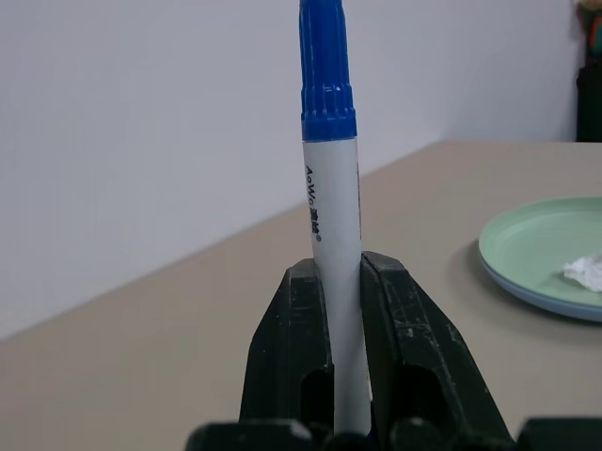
From the camera's point of view, is the blue-capped marker at (x=331, y=216) more than 20 centimeters away? Answer in JSON. Answer: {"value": false}
ok so the point at (x=517, y=237) and the point at (x=495, y=313), which one is further away from the camera in this shot
Answer in JSON. Answer: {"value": "point at (x=517, y=237)"}
Tell me: the point at (x=438, y=251) or the point at (x=389, y=318), which is nearer the camera? Answer in JSON. Answer: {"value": "point at (x=389, y=318)"}
Okay, the point at (x=571, y=29) versus the point at (x=53, y=199): which one's closer to the camera? Answer in JSON. Answer: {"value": "point at (x=53, y=199)"}
Checking: how far is the point at (x=458, y=217) from my camera right now, in centimeters? Answer in JSON. Answer: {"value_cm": 48.1}
What's the straight distance from the blue-capped marker at (x=331, y=216) over to the point at (x=571, y=29), in centimeters? Answer in JSON. Answer: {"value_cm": 127.8}
Quick check: how far is the point at (x=389, y=318) from the point at (x=517, y=237), in centimeters? Answer in JSON. Answer: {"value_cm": 39.3}
